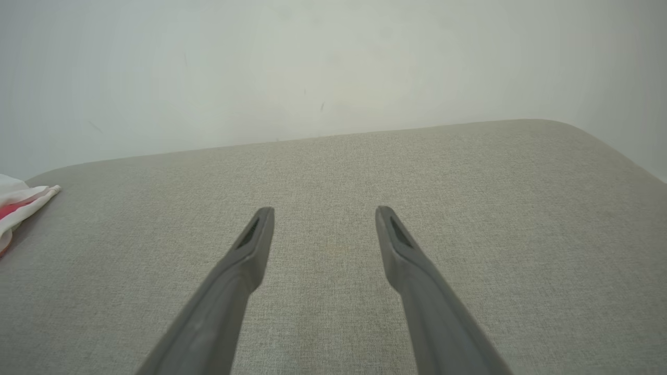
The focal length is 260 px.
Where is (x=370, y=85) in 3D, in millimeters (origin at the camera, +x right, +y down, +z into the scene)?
(78, -204, 516)

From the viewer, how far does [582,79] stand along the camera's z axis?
482mm

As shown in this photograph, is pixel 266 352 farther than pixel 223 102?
No

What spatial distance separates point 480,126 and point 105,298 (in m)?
0.505

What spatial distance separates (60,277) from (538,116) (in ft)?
2.629

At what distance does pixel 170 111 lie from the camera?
57.1 cm

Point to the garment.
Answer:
(18,205)

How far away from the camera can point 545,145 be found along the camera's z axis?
33.3cm

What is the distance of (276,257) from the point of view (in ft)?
0.737

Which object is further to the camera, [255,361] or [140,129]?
[140,129]

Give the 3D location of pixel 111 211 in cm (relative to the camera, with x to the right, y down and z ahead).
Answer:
(-27.2, 3.2, 30.7)

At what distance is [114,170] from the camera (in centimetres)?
41.9

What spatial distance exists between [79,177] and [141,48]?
0.274 metres

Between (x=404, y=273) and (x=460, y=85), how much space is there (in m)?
0.538

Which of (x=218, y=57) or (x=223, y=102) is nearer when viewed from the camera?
(x=218, y=57)

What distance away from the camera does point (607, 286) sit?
17.7 centimetres

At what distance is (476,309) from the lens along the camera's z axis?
17.6cm

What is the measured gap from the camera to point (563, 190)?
25.8cm
